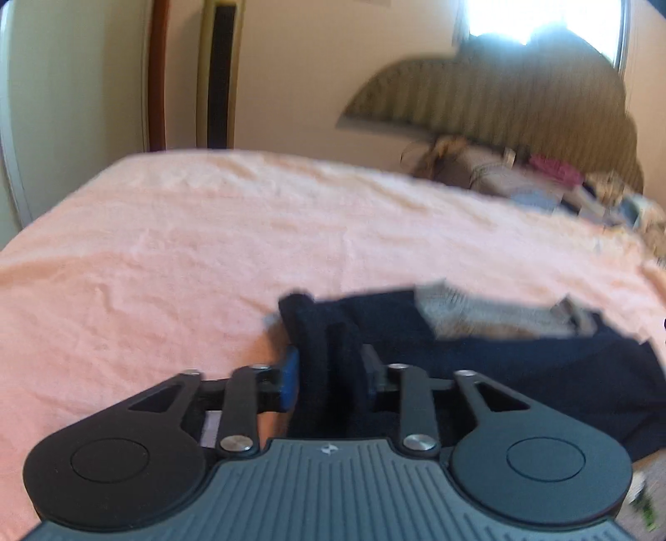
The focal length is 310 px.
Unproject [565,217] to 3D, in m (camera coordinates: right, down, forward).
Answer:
(0.516, -0.131, 0.526)

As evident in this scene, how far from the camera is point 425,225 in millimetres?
348

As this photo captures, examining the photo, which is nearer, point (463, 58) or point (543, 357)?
point (543, 357)

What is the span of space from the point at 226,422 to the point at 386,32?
4.118 feet

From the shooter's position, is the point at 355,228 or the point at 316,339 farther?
the point at 355,228

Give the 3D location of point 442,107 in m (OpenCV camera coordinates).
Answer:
(0.446, -0.665, 1.038)

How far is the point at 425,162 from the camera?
1104 mm

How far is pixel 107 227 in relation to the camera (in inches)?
9.79

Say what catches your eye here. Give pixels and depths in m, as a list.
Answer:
- small dark navy garment [500,366]: 0.173 m
- pink towel-covered bed [208,250]: 0.247 m
- striped headboard [500,100]: 1.004 m

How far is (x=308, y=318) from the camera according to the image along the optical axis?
165mm

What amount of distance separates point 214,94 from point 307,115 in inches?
15.11

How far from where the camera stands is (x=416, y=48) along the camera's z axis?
90.9 centimetres

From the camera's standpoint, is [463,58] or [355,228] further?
[463,58]

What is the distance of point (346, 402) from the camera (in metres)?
0.14

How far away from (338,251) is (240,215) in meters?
0.11

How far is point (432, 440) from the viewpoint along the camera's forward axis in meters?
0.06

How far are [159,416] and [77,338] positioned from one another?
15.0cm

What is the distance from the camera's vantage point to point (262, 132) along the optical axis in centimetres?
109.2
